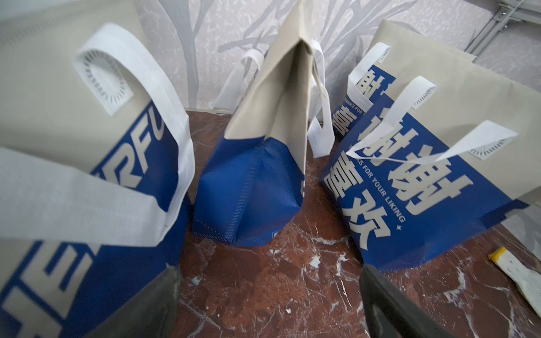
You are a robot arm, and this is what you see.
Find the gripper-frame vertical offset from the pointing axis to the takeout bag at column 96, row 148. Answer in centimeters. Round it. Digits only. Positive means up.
5

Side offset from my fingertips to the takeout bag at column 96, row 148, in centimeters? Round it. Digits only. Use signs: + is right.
-9

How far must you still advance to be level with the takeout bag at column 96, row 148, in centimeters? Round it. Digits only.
3

